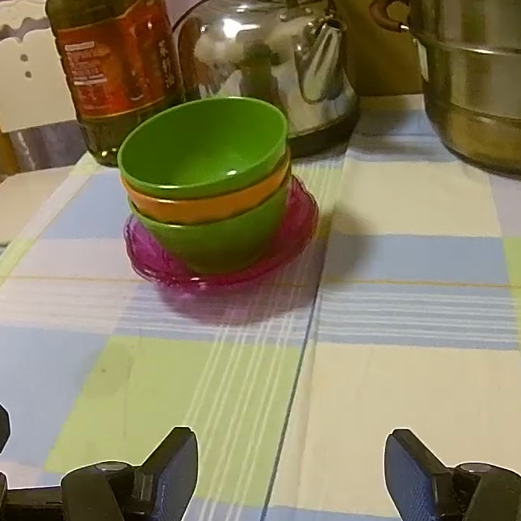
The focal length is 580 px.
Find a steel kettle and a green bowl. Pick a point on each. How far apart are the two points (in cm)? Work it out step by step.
Steel kettle: pixel (268, 36), depth ≈ 59.1 cm
Green bowl: pixel (212, 145), depth ≈ 54.4 cm
Gap in the image plane ≈ 14.9 cm
Depth gap = 59.1 - 54.4 = 4.7 cm
Distance = √(gap in the image plane² + depth gap²) = √(14.9² + 4.7²) = 15.6 cm
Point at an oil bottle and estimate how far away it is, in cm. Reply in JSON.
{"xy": [104, 5], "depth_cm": 59.3}
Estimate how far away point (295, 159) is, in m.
0.670
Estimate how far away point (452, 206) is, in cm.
54.5
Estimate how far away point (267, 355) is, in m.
0.442
